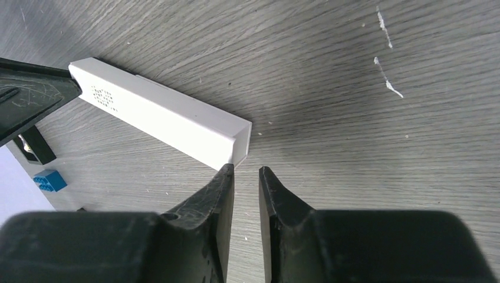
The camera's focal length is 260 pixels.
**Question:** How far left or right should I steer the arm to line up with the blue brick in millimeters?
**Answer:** Should be 334mm to the left.

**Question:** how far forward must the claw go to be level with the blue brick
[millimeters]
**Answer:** About 135mm, forward only.

